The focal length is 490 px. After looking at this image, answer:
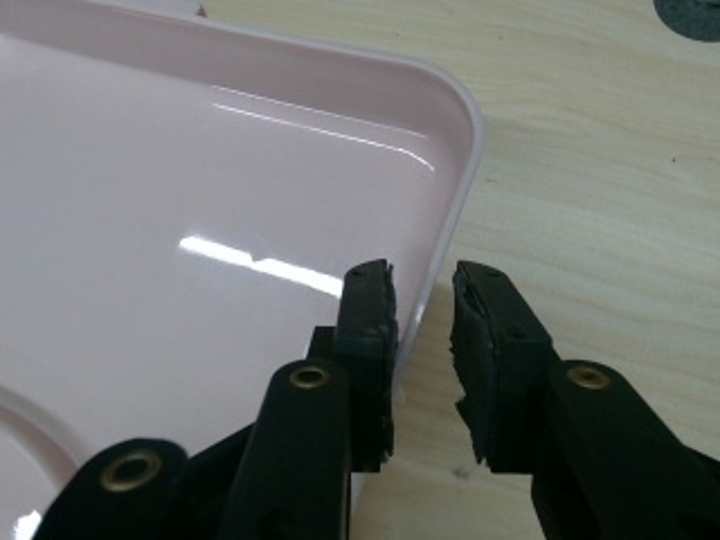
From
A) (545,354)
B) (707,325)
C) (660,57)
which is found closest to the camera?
(545,354)

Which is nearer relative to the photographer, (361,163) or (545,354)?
(545,354)

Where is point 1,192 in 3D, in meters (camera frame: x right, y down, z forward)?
(-0.168, -0.036, 0.234)

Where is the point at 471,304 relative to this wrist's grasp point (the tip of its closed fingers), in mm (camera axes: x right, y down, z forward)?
(8, 0, -20)

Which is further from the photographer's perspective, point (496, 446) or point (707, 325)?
point (707, 325)

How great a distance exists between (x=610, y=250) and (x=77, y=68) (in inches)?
10.30

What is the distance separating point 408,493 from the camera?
0.657 feet

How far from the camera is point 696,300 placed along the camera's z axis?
0.195 meters

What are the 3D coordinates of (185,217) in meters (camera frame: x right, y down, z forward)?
(-0.074, -0.023, 0.212)

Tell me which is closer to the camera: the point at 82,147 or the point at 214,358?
the point at 214,358

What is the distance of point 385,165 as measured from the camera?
0.198 metres

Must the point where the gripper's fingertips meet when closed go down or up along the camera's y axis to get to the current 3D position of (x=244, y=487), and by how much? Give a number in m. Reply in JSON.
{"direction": "down", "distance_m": 0.017}

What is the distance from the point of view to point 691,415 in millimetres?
186

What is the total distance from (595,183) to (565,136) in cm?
2.6

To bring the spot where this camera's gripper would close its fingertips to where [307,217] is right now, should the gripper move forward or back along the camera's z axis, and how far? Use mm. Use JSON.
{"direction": "forward", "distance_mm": 89}

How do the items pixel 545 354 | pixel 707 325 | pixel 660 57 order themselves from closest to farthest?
pixel 545 354
pixel 707 325
pixel 660 57

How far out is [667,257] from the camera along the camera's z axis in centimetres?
20.1

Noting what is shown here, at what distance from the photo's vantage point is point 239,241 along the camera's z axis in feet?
0.673

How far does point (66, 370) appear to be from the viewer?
0.685 ft

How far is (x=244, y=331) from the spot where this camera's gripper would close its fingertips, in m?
0.104

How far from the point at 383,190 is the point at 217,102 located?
0.291 feet

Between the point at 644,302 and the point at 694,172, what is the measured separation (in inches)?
2.49

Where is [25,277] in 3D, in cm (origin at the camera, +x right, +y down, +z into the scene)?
(-14.8, 0.3, 22.2)

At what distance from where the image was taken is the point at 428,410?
206 millimetres

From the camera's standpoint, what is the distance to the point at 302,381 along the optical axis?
7.3 centimetres

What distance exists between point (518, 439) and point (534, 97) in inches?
7.75

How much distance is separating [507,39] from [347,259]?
143 millimetres
